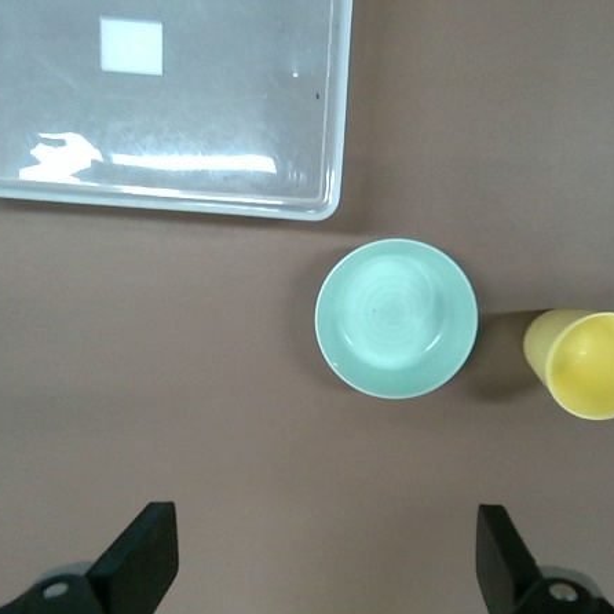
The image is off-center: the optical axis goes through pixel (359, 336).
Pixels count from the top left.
[request] If the camera's axes are x right, y down, z forward, what are the coordinates of the cup relative to the camera, in centimeters?
[reply] 18.3, 2.4, 41.8
